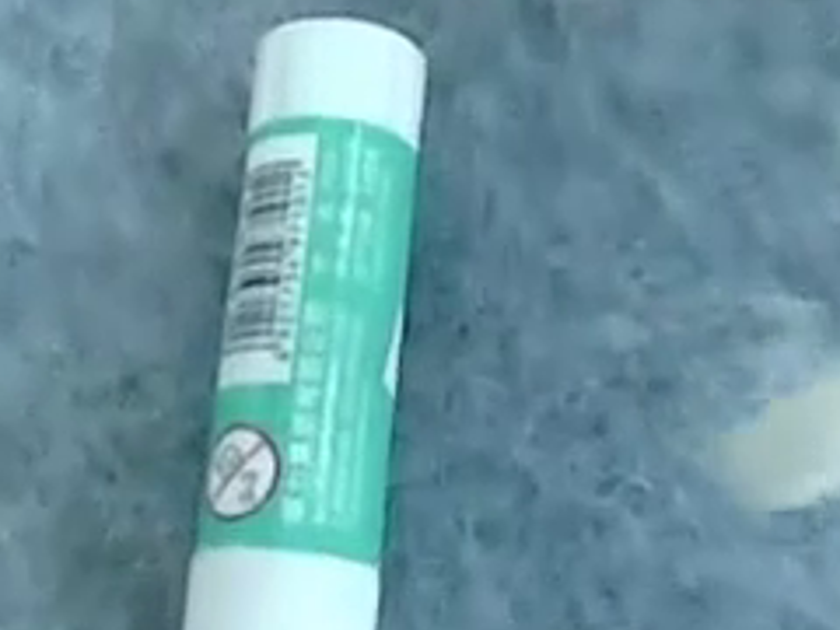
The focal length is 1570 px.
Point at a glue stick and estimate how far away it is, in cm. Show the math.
Pixel: (320, 383)
Opposite edges: (214, 389), (395, 405)
Size in pixels = √((395 − 214)² + (405 − 389)²) = 182 px
True size ≈ 1.9 cm
Distance from the camera = focal length × true size / size in pixels = 1570 × 1.9 / 182 = 16.4 cm
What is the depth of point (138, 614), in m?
0.17
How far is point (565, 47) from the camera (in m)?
0.18
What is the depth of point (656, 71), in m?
0.18
